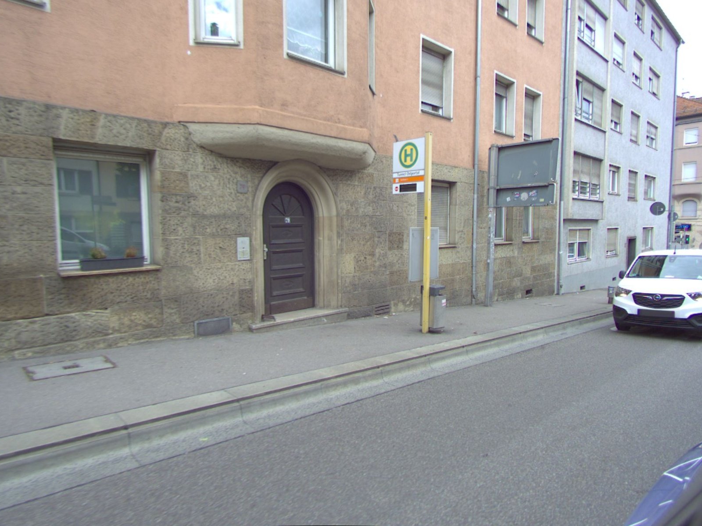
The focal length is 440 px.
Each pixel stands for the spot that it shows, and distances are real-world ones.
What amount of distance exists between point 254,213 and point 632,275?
850 centimetres

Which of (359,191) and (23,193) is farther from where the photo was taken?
(359,191)

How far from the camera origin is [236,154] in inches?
256

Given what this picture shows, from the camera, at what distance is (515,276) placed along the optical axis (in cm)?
1333

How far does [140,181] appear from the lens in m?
5.92

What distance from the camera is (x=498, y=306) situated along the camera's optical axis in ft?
37.6

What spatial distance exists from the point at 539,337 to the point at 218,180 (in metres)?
6.48

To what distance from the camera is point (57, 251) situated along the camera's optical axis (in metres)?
4.94

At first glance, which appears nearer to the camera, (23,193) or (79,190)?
(23,193)

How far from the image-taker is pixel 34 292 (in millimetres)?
4803

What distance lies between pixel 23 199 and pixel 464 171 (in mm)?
9216

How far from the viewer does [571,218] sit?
16.3 metres

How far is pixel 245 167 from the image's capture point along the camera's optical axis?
667 centimetres

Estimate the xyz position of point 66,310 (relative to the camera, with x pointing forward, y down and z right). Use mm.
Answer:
(5051, 550, -3402)

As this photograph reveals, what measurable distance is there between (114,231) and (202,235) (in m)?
1.15

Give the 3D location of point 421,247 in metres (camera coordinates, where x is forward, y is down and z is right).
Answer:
(7.49, -0.25, 1.20)

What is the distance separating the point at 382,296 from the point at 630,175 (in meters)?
18.1

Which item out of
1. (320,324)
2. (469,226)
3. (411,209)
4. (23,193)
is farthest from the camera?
(469,226)

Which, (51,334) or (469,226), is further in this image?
(469,226)

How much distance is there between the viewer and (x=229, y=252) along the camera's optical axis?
652cm

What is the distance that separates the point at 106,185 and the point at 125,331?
74.3 inches

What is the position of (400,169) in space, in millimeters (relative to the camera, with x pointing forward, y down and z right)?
(7867, -1618, 881)

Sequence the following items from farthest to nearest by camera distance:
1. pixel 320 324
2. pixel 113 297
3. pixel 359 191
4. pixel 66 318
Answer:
1. pixel 359 191
2. pixel 320 324
3. pixel 113 297
4. pixel 66 318
